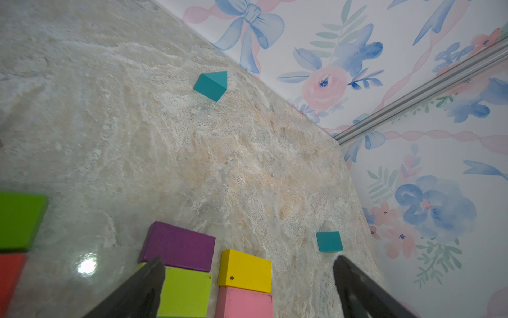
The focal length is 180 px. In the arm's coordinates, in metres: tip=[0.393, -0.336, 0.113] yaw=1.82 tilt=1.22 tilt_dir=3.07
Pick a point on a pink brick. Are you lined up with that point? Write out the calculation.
Pink brick: pixel (239, 303)
Going straight down, the gripper lands at: (184, 276)
Error right in the image: about 0.058 m
Error up in the image: about -0.017 m
Image right, in the arm's axes = (cos(yaw), sin(yaw)) = (cos(1.82), sin(1.82)) = (-0.247, 0.969)
Image up, in the arm's axes = (-sin(yaw), cos(yaw)) = (-0.969, -0.247)
Move = error right * image right + error up * image up = 0.058 * (-0.247, 0.969) + (-0.017) * (-0.969, -0.247) = (0.002, 0.060) m
Goal = tip + move = (0.393, -0.336) + (0.002, 0.060) = (0.395, -0.276) m
Distance to move = sqrt(0.002^2 + 0.060^2) = 0.060 m
Lined up (within 0.02 m)? 0.060 >= 0.02, so no
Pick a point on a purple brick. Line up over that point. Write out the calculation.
Purple brick: pixel (184, 247)
Going straight down, the gripper lands at: (184, 276)
Error right in the image: about -0.004 m
Error up in the image: about 0.020 m
Image right, in the arm's axes = (cos(yaw), sin(yaw)) = (cos(1.82), sin(1.82)) = (-0.247, 0.969)
Image up, in the arm's axes = (-sin(yaw), cos(yaw)) = (-0.969, -0.247)
Move = error right * image right + error up * image up = -0.004 * (-0.247, 0.969) + 0.020 * (-0.969, -0.247) = (-0.018, -0.009) m
Goal = tip + move = (0.393, -0.336) + (-0.018, -0.009) = (0.375, -0.345) m
Distance to move = sqrt((-0.018)^2 + (-0.009)^2) = 0.02012 m
Lined up to begin with (within 0.02 m)? 0.02012 >= 0.02, so no
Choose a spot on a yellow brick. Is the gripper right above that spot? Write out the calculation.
Yellow brick: pixel (246, 270)
Going straight down, the gripper lands at: (184, 276)
Error right in the image: about 0.065 m
Error up in the image: about 0.008 m
Image right, in the arm's axes = (cos(yaw), sin(yaw)) = (cos(1.82), sin(1.82)) = (-0.247, 0.969)
Image up, in the arm's axes = (-sin(yaw), cos(yaw)) = (-0.969, -0.247)
Move = error right * image right + error up * image up = 0.065 * (-0.247, 0.969) + 0.008 * (-0.969, -0.247) = (-0.024, 0.061) m
Goal = tip + move = (0.393, -0.336) + (-0.024, 0.061) = (0.369, -0.275) m
Distance to move = sqrt((-0.024)^2 + 0.061^2) = 0.066 m
Lined up (within 0.02 m)? 0.066 >= 0.02, so no
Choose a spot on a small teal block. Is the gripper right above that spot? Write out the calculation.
Small teal block: pixel (210, 85)
Going straight down, the gripper lands at: (184, 276)
Error right in the image: about -0.017 m (as if seen from straight overhead; perspective puts the point's pixel right of the landing spot)
Error up in the image: about 0.222 m
Image right, in the arm's axes = (cos(yaw), sin(yaw)) = (cos(1.82), sin(1.82)) = (-0.247, 0.969)
Image up, in the arm's axes = (-sin(yaw), cos(yaw)) = (-0.969, -0.247)
Move = error right * image right + error up * image up = -0.017 * (-0.247, 0.969) + 0.222 * (-0.969, -0.247) = (-0.211, -0.071) m
Goal = tip + move = (0.393, -0.336) + (-0.211, -0.071) = (0.182, -0.407) m
Distance to move = sqrt((-0.211)^2 + (-0.071)^2) = 0.223 m
Lined up (within 0.02 m)? 0.223 >= 0.02, so no
